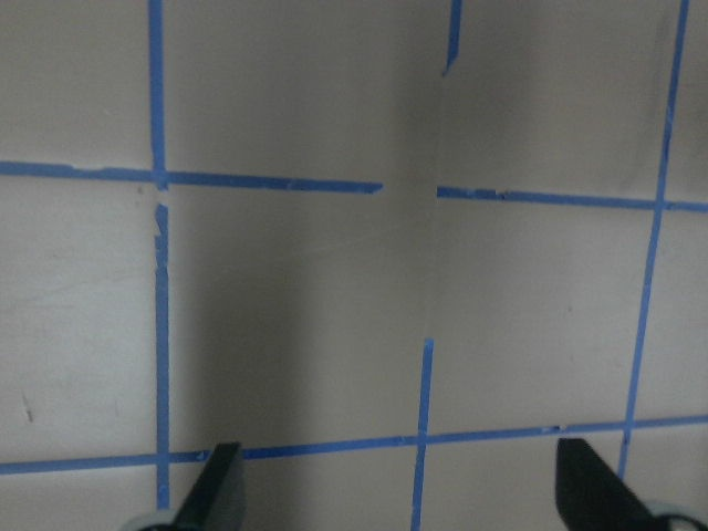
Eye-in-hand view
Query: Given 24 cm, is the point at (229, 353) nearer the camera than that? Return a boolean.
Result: False
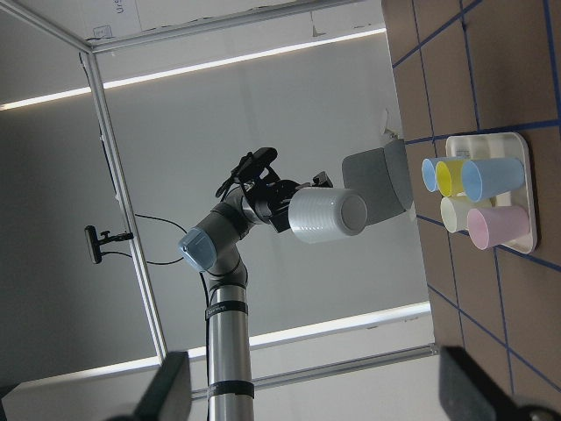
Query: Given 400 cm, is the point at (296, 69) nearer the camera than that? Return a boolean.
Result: True
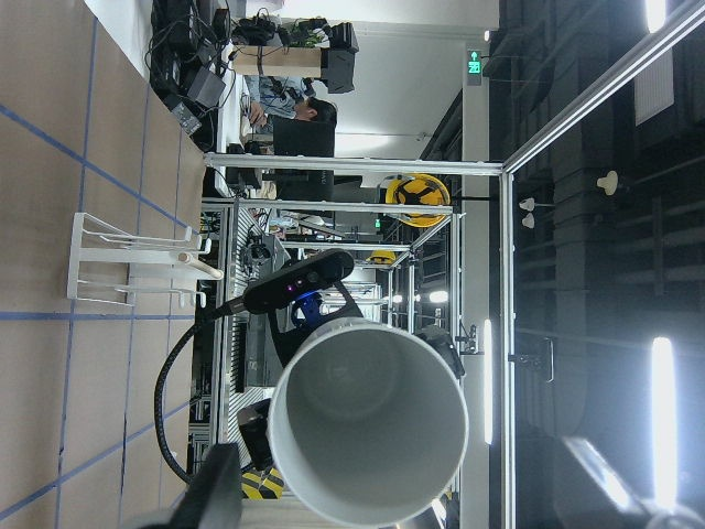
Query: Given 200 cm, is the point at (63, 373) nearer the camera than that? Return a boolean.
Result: True
